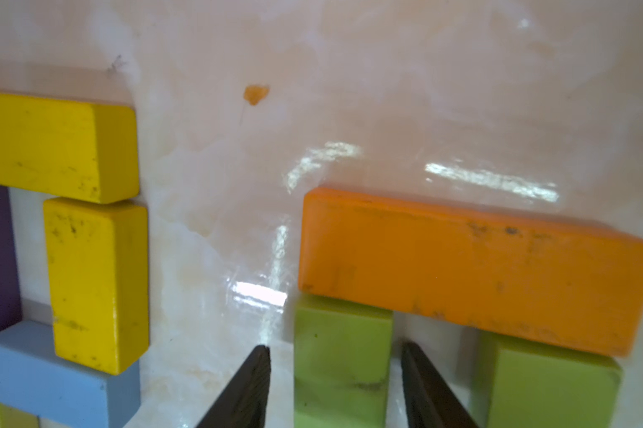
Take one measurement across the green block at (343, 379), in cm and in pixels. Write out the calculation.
True size ≈ 3.0 cm
Edge pixels: (295, 377), (388, 381)
Apparent size = √((388 - 295)² + (381 - 377)²) = 93 px
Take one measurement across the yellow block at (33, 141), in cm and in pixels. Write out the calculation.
True size ≈ 3.0 cm
Edge pixels: (28, 189), (38, 97)
Apparent size = √((38 - 28)² + (189 - 97)²) = 93 px
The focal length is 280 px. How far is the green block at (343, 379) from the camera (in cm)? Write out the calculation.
Distance = focal length · true size / apparent size = 280 · 3.0 / 93 = 9.0 cm
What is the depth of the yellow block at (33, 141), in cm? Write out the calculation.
Distance = focal length · true size / apparent size = 280 · 3.0 / 93 = 9.0 cm
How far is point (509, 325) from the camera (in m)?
0.08
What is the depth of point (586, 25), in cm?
7.3
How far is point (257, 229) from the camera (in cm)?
10.1
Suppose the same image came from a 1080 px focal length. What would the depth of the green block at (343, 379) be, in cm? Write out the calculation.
Distance = focal length · true size / apparent size = 1080 · 3.0 / 93 = 34.8 cm
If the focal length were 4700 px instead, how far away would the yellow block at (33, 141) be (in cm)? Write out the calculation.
Distance = focal length · true size / apparent size = 4700 · 3.0 / 93 = 151.6 cm
